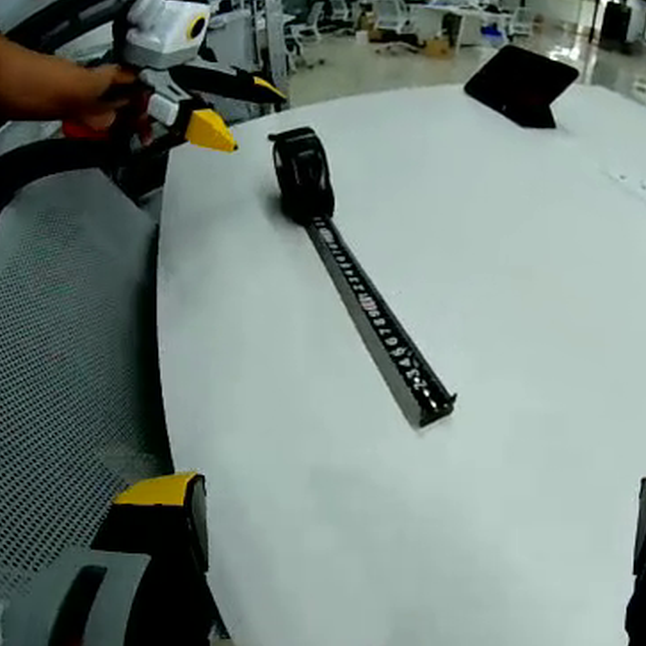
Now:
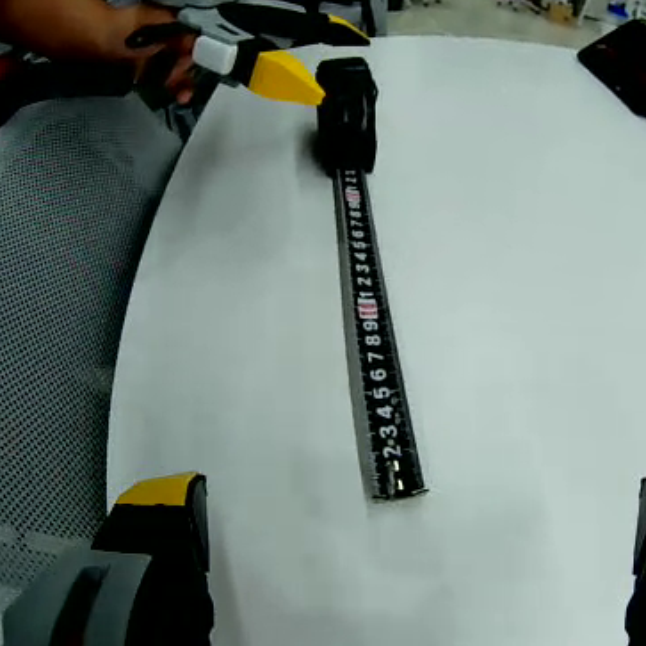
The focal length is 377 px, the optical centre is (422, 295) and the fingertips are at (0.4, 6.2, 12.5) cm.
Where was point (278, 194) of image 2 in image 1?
[262, 245]
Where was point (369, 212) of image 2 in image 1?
[342, 245]
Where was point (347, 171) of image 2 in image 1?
[315, 218]
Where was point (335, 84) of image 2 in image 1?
[289, 151]
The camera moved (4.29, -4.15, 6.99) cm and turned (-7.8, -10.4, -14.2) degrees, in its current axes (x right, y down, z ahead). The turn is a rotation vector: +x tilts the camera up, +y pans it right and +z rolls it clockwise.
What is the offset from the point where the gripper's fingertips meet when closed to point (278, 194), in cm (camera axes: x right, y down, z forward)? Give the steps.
In image 1: (262, 245)
Lens distortion: significant, but it mostly cancels in the depth
Corrected for the turn = (262, 245) rotated by (7.8, 10.4, 14.2) degrees = (356, 167)
Parallax in x = 356 − 278 = 78 px
Pixels from centre = 356 − 422 = -66 px
Depth = (focal length × move right − pixels from centre × move ahead) / parallax = (377 × 4.29 − (-66) × 6.99) / 78 = (1617.33 − (-461.34)) / 78 = 2078.67 / 78 = 26.6 cm
Right of the camera ≈ -11.0 cm
Down from the camera ≈ -7.7 cm
From the fingertips = (right, down, depth) − fingertips = (-11.0, -7.7, 26.6) − (0.4, 6.2, 12.5) = (-11.4, -13.9, 14.1) cm
Would the fingertips close on that exact spot? no
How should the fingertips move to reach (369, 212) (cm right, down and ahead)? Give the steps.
In image 1: (342, 245)
Lens distortion: small
Corrected for the turn = (342, 245) rotated by (7.8, 10.4, 14.2) degrees = (431, 183)
Parallax in x = 431 − 369 = 62 px
Pixels from centre = 431 − 422 = 9 px
Depth = (focal length × move right − pixels from centre × move ahead) / parallax = (377 × 4.29 − 9 × 6.99) / 62 = (1617.33 − 62.91) / 62 = 1554.42 / 62 = 25.1 cm
Right of the camera = (x − centre x) × depth / focal length = (369 − 422) × 25.1 / 377 = -3.5 cm
Down from the camera = (y − centre y) × depth / focal length = (212 − 295) × 25.1 / 377 = -5.5 cm
From the fingertips = (right, down, depth) − fingertips = (-3.5, -5.5, 25.1) − (0.4, 6.2, 12.5) = (-3.9, -11.7, 12.6) cm
Would the fingertips close on that exact spot? no
